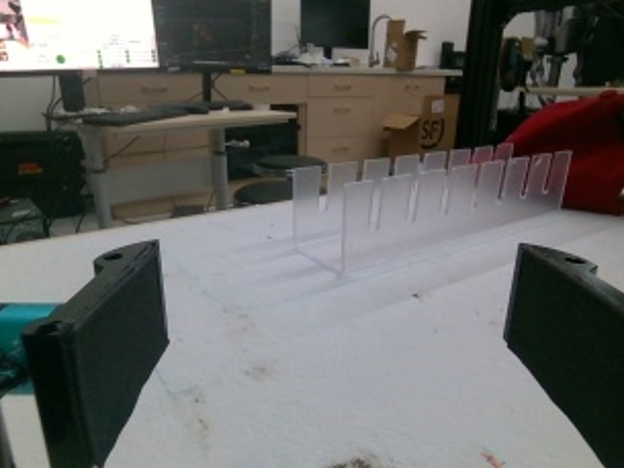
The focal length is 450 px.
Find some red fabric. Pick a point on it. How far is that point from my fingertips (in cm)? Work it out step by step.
Where the fingertips would meet: at (330, 274), depth ≈ 11.4 cm
Red fabric: at (577, 125), depth ≈ 48.0 cm
Ahead = object depth − fingertip depth = 48.0 − 11.4 = 36.6 cm
Right of the fingertips ≈ 30.1 cm
Down from the fingertips ≈ -13.8 cm
Straight-line distance = √(ahead² + right² + down²) = √(36.6² + 30.1² + (-13.8)²) = 49.4 cm
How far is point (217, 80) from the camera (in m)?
2.610
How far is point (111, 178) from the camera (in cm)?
187.9
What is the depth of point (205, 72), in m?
1.909
